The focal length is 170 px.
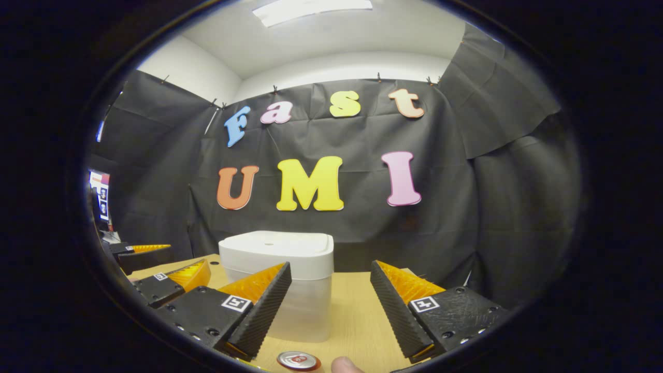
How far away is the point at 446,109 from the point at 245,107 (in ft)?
4.768

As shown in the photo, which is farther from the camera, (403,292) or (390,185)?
(390,185)

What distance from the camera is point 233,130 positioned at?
3.298 feet

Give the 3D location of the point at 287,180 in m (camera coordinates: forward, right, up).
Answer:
(0.868, -0.253, 0.075)

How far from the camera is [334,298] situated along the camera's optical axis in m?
0.483

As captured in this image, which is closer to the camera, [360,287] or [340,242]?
[360,287]

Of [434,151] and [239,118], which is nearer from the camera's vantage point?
[434,151]

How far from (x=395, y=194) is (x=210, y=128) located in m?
1.518

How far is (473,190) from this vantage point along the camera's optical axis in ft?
2.060

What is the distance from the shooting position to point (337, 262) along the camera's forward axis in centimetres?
74.9

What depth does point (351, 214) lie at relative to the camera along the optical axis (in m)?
0.779

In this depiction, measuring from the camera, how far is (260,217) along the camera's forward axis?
0.851 m

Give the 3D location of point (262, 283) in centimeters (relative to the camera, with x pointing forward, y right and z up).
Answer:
(10.1, -5.5, -8.0)

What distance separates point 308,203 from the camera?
830 millimetres

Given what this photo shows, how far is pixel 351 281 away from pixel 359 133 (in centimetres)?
85.3

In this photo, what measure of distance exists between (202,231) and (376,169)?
48.36 inches

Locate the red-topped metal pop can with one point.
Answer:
[297, 361]

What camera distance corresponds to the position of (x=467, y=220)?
629mm
